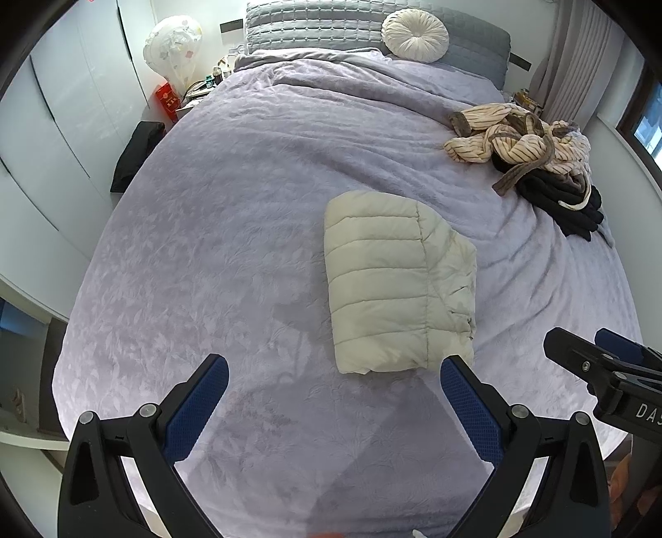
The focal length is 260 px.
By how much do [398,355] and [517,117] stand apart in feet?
2.934

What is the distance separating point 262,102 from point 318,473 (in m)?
1.143

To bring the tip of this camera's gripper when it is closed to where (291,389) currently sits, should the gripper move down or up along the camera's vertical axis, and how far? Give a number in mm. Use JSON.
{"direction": "down", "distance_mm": 131}

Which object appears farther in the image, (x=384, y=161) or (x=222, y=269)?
(x=384, y=161)

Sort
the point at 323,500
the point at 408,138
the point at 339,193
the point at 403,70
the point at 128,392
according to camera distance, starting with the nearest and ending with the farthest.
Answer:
the point at 323,500, the point at 128,392, the point at 339,193, the point at 408,138, the point at 403,70

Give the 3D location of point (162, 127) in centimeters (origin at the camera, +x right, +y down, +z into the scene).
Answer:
(-111.4, -101.1, 117.9)

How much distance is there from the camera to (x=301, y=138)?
0.638m

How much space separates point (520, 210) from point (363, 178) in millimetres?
426

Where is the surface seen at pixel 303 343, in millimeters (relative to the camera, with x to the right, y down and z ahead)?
(-46, 101, 403)

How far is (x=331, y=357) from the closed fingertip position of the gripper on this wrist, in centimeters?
27.5

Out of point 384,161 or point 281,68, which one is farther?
point 281,68

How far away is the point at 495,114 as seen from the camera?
60.9 centimetres

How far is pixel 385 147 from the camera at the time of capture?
2.137 ft

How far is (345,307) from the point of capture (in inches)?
16.01

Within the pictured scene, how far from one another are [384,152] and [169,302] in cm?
64.3

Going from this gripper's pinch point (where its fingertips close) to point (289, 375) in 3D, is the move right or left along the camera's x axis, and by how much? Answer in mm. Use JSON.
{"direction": "left", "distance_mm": 65}

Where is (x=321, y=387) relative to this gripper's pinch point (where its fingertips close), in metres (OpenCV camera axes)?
(-0.016, 0.127, 0.236)

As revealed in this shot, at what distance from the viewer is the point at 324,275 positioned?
459 mm

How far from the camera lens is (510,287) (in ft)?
1.365

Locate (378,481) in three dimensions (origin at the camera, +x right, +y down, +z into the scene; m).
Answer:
(0.068, 0.292, 0.285)

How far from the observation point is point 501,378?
1.110 ft

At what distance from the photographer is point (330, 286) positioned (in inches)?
16.88

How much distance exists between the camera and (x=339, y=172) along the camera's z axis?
59.4 cm

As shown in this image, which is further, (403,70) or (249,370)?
(403,70)

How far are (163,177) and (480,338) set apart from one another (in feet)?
2.890

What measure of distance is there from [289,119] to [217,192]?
1.291ft

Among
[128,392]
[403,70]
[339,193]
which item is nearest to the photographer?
[128,392]
